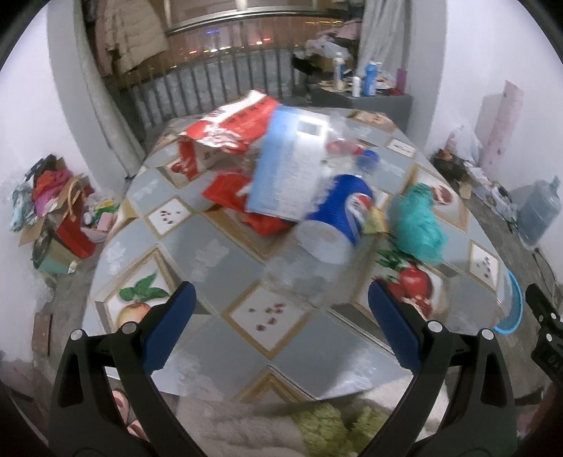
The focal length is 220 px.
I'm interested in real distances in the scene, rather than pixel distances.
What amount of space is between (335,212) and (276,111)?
15.3 centimetres

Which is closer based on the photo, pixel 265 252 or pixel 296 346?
pixel 296 346

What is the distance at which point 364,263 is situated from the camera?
22.9 cm

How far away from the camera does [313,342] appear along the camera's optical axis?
176mm

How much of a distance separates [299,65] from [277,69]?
52.8 cm

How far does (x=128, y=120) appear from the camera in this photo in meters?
1.736

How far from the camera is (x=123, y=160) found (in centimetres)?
116.2

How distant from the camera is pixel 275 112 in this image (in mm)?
247

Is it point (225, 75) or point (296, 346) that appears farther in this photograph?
point (225, 75)

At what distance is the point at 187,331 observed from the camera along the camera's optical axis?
185mm

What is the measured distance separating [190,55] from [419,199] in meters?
2.456

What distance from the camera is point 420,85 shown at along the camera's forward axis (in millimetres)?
976

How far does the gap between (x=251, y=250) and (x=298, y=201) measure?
0.079m

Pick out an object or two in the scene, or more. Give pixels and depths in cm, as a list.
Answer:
- fruit-print table (218, 253): 25.0 cm
- Pepsi bottle (333, 220): 18.8 cm

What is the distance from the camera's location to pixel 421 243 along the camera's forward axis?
189mm

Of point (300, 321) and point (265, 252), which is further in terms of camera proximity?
point (265, 252)

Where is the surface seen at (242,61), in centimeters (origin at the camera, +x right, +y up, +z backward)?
(-42.9, 171.1, -178.1)

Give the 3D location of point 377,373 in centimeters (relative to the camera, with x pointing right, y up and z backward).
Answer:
(8.6, -13.7, -14.8)
